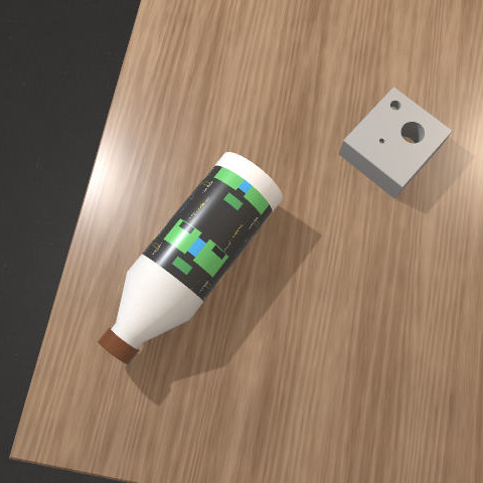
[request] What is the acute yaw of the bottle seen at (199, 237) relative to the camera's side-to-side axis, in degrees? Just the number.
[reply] 53
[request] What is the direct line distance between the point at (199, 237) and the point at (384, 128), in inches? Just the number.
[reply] 7.5
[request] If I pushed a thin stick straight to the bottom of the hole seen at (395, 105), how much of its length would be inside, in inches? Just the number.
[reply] 0.4
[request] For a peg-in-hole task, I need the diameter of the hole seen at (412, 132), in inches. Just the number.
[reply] 0.8
